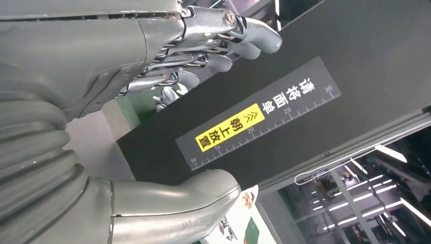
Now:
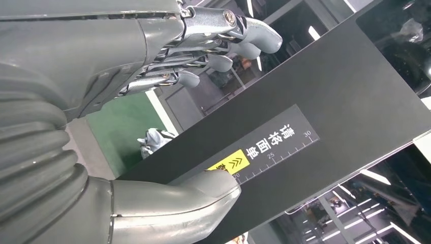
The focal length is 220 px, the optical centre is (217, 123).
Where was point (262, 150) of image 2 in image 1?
[279, 105]
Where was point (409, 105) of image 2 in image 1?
out of view
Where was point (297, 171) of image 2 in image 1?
[313, 127]
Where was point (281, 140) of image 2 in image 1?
[299, 95]
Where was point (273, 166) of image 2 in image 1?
[289, 122]
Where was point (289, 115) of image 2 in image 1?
[310, 68]
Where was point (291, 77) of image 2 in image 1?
[316, 26]
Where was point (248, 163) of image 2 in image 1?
[263, 118]
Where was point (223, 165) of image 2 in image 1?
[237, 119]
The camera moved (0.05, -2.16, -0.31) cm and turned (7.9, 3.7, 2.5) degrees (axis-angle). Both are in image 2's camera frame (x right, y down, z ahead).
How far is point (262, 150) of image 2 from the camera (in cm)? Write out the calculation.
In image 1: (279, 105)
Lens distortion: small
Without the rotation = (279, 105) rotated by (-7.9, -3.7, -2.5) degrees = (264, 133)
Shift in y = 133 − 150 = -17 px
Pixels from centre = 133 − 123 = 10 px
Depth = (focal length × move down − pixels from centre × move ahead) / shift = (220 × (-2.16) − 10 × (-0.31)) / (-17) = (-475.2 − (-3.1)) / (-17) = -472.1 / (-17) = 27.8 cm
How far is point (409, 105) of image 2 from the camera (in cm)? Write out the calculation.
In image 1: out of view, so can't triangulate
Depth ≈ 23.6 cm
